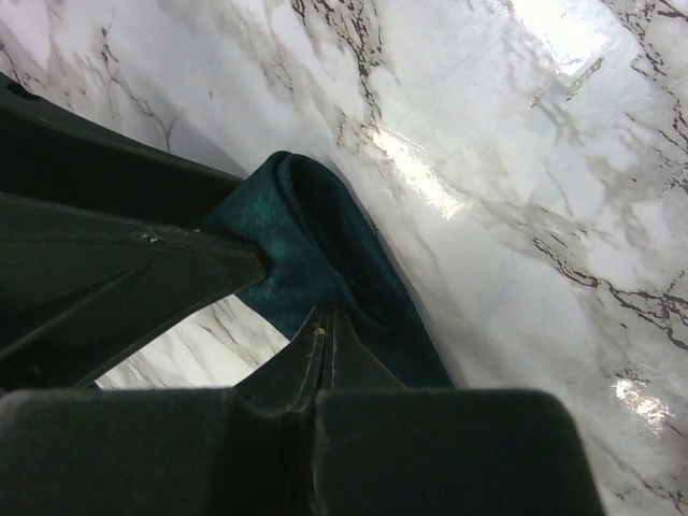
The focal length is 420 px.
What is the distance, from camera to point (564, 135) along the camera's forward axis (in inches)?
4.34

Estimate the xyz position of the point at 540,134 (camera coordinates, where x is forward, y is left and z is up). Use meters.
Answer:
(0.113, -0.052, 0.034)

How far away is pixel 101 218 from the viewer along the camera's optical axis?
0.368 feet

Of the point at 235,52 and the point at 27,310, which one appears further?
the point at 235,52

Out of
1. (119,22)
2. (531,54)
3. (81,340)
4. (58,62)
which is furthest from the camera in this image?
(58,62)

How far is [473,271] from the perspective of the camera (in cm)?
13.4

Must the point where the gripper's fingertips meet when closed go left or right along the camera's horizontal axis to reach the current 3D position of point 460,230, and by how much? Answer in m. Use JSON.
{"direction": "right", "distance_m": 0.042}

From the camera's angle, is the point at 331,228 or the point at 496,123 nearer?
the point at 496,123

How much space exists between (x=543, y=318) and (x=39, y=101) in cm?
17.3

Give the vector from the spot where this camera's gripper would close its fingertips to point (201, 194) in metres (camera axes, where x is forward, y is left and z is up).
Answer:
(0.006, 0.048, 0.044)

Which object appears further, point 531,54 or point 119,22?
point 119,22

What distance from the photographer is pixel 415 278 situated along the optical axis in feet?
0.477

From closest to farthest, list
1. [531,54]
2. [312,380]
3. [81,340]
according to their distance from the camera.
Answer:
[312,380]
[531,54]
[81,340]

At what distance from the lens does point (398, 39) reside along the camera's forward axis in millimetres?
123

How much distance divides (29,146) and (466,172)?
0.435ft

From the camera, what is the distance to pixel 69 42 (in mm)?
198

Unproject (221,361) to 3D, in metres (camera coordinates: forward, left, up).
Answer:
(0.216, 0.064, -0.052)

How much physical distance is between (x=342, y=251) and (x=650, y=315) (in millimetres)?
91

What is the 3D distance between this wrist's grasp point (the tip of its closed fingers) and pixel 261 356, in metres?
0.066

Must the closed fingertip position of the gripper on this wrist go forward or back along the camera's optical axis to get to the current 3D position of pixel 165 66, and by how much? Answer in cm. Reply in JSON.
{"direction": "forward", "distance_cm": 2.3}

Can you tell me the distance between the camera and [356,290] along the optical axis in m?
0.143

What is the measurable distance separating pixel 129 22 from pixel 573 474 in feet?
0.700

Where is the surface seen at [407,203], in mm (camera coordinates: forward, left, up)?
(138, -20, 18)

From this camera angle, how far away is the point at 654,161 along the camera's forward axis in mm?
103

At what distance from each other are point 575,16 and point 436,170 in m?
0.051

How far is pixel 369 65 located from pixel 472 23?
32 mm

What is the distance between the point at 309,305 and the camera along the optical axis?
0.143 metres
